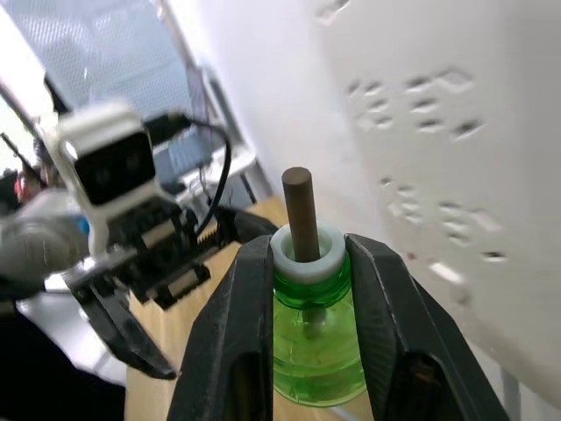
Of the spot at (235, 329) and the spot at (339, 289), the one farther from the camera is the spot at (339, 289).
The extra depth of the spot at (49, 272) over the spot at (500, 263) is 150 millimeters.
Between the spot at (99, 207) and the spot at (436, 119), the one lying at greater depth is the spot at (99, 207).
The straight-line distance between the spot at (161, 124) and the spot at (235, 329) is 175 millimeters.
From the viewpoint of this photo, the spot at (161, 124) is 208 millimeters away.
